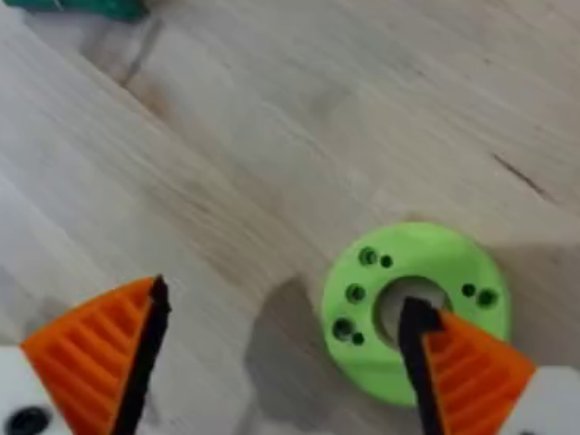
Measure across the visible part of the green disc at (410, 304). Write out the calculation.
Real span: about 8.7 cm
Edge pixels: (334, 358), (486, 252)
Span in pixels = sqrt((486 - 334)^2 + (358 - 252)^2) = 185 px
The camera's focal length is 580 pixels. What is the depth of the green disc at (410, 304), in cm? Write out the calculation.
Depth = focal length * real span / span in pixels = 580 * 8.7 / 185 = 27.3 cm
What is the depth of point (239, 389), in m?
0.319
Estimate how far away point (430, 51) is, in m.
0.291
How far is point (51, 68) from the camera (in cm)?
35.9
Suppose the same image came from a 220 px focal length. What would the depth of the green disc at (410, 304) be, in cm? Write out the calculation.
Depth = focal length * real span / span in pixels = 220 * 8.7 / 185 = 10.3 cm
